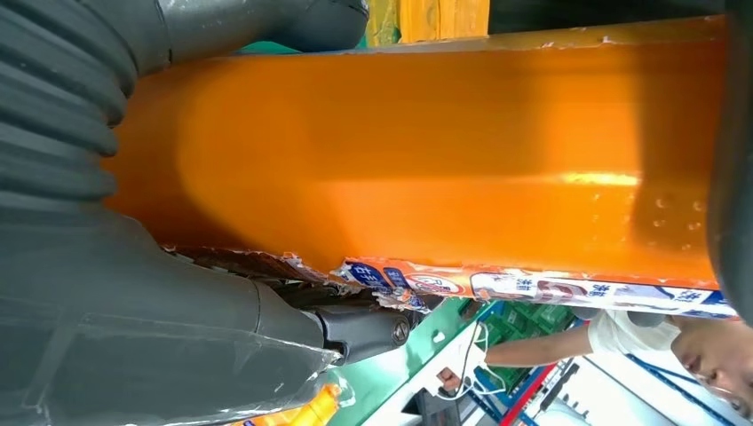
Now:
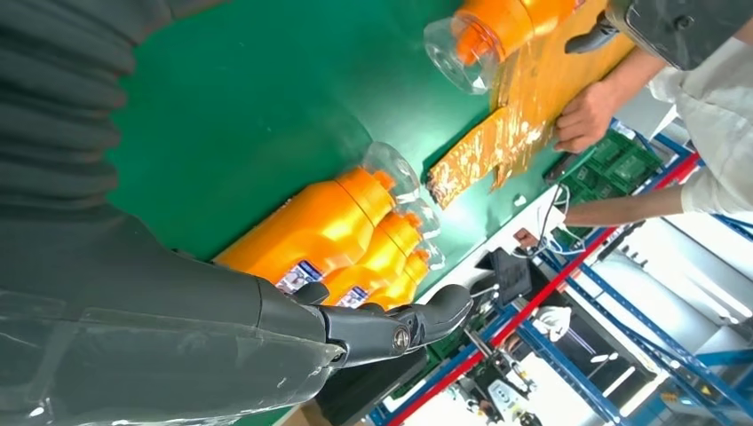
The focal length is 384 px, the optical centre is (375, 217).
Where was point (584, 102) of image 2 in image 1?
hidden
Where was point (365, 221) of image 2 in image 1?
hidden
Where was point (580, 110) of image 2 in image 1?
hidden
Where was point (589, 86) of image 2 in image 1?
hidden
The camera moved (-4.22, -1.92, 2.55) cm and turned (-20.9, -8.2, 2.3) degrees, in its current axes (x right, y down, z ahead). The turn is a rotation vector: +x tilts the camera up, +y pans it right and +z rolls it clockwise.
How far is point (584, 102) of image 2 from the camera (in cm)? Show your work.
Match in image 1: hidden, so can't triangulate
Depth ~ 56.5 cm
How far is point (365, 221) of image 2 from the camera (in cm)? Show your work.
Match in image 1: hidden, so can't triangulate
Depth ~ 32.3 cm
